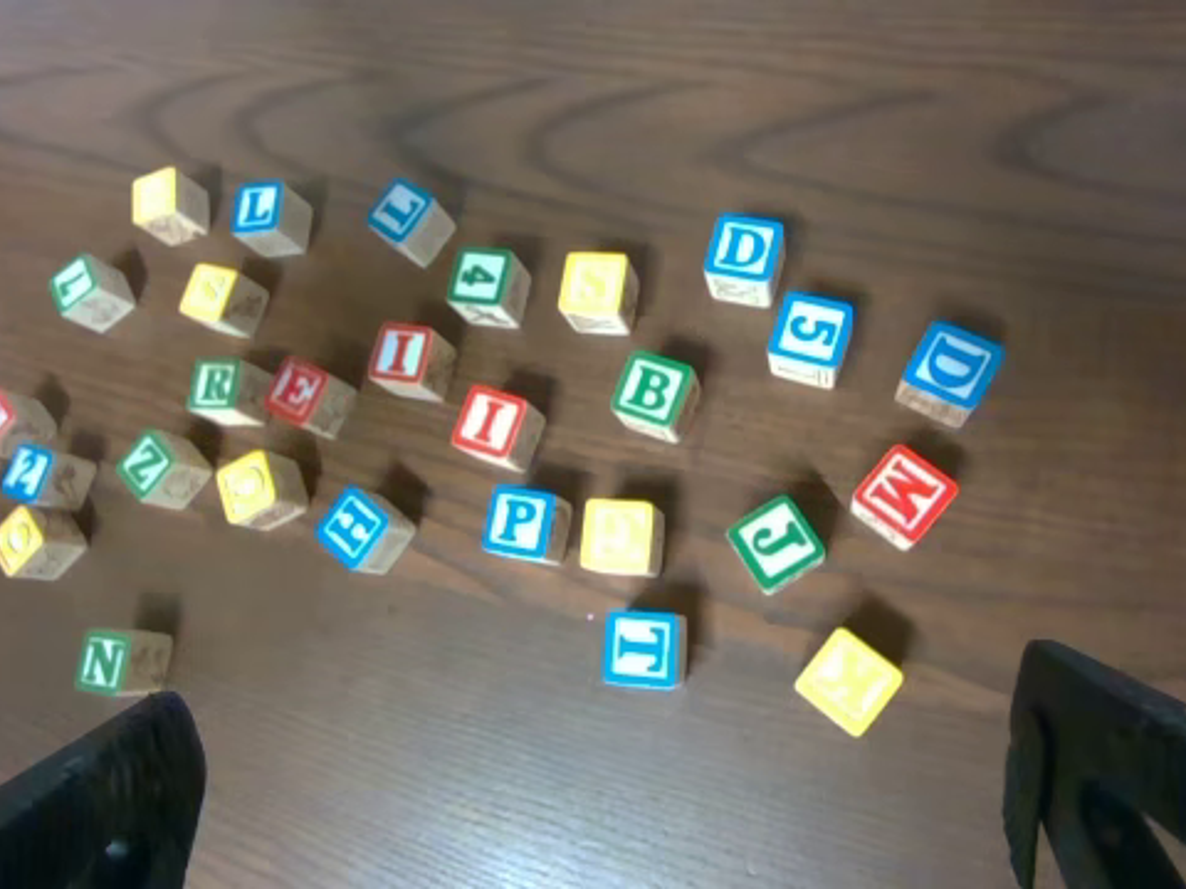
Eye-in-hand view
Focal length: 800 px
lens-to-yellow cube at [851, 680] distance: 30.7 cm
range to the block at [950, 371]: 32.3 cm
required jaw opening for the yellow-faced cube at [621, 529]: 3.3 cm
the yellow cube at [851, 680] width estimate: 3.0 cm
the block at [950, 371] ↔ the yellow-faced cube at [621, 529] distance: 14.9 cm
